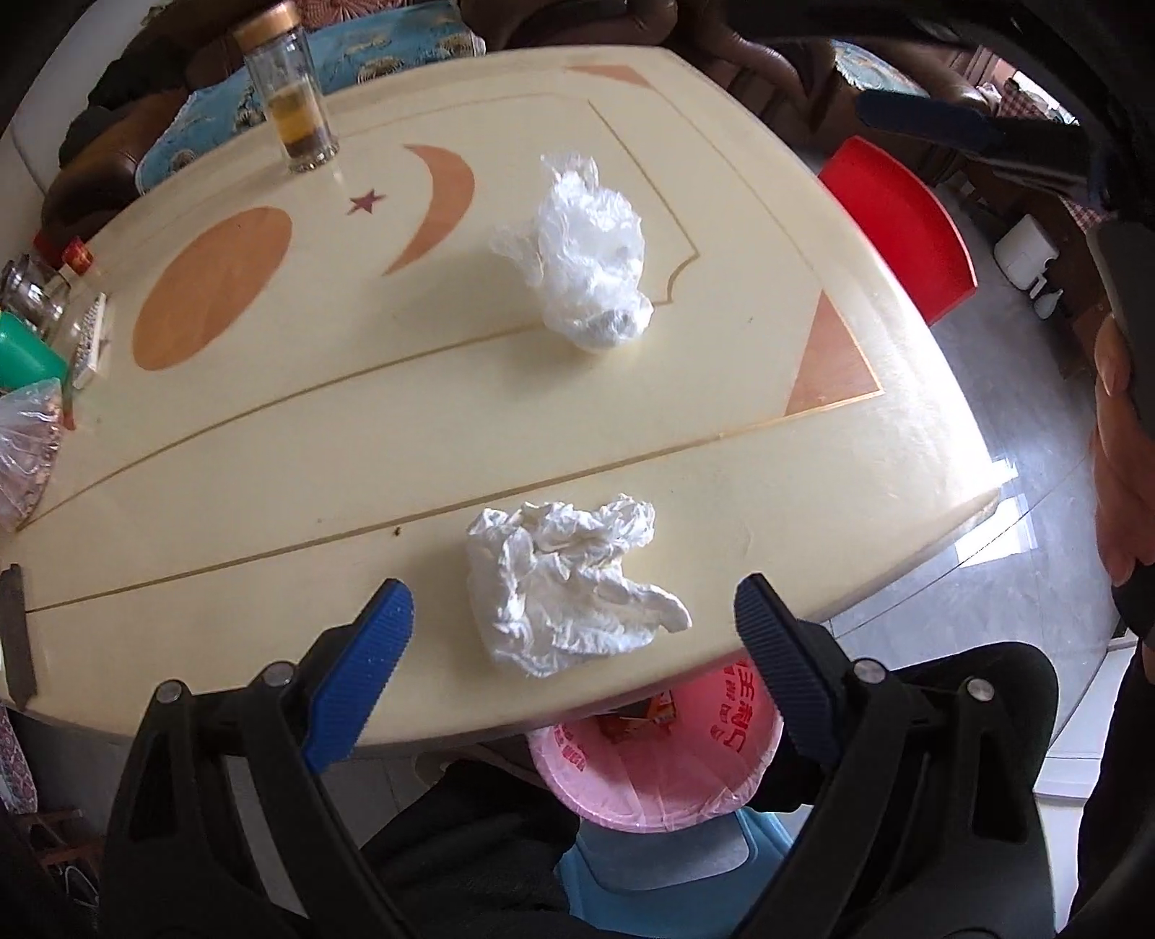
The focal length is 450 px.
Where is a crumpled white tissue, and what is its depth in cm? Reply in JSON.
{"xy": [567, 582], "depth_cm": 19.2}
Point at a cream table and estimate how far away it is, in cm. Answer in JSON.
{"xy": [304, 434], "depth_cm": 23.7}
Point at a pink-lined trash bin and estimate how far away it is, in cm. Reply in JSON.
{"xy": [657, 759], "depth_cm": 47.7}
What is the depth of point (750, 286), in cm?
29.3
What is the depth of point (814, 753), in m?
0.062
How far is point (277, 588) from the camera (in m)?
0.207
